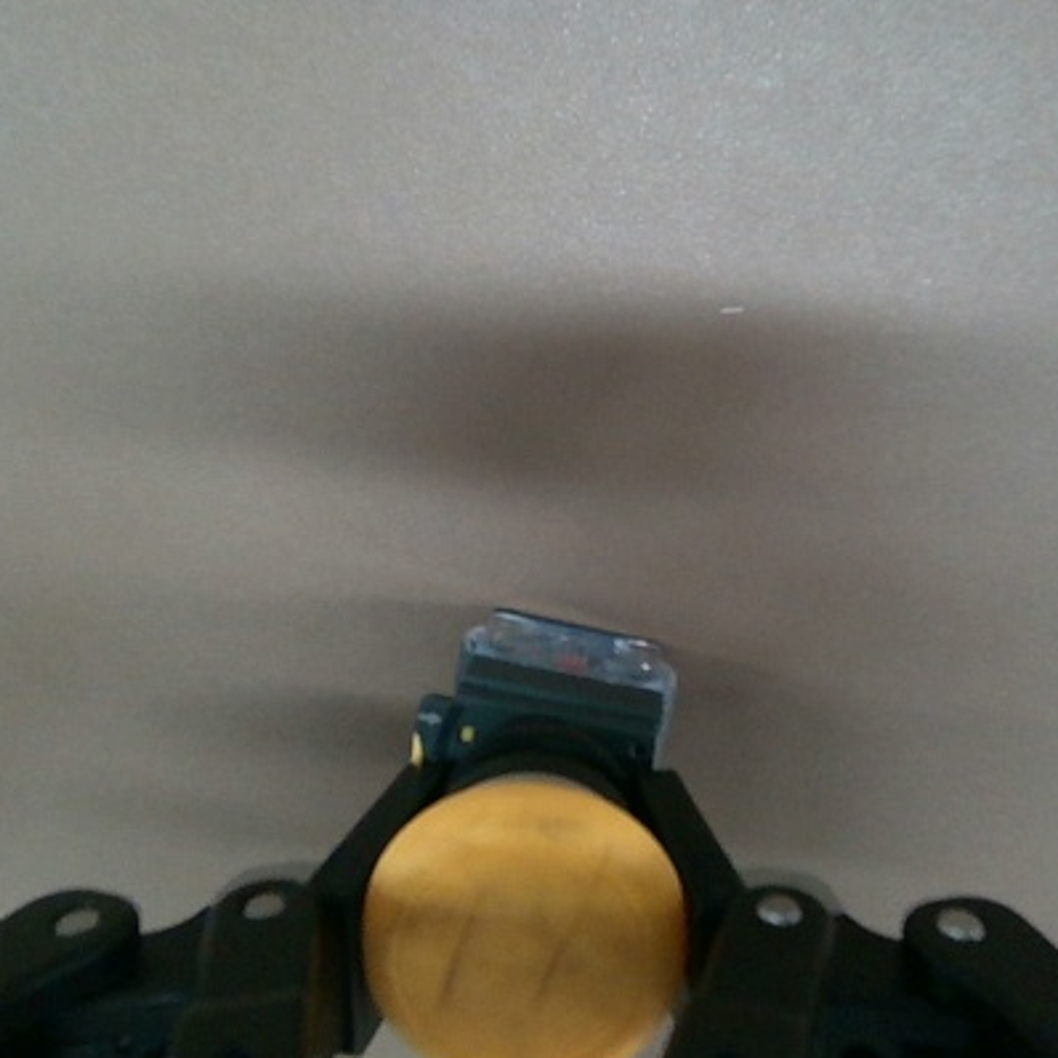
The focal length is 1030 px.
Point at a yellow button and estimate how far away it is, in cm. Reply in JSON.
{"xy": [522, 921], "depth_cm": 11.8}
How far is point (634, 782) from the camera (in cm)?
15.1
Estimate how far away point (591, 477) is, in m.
0.185
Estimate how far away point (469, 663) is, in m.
0.167
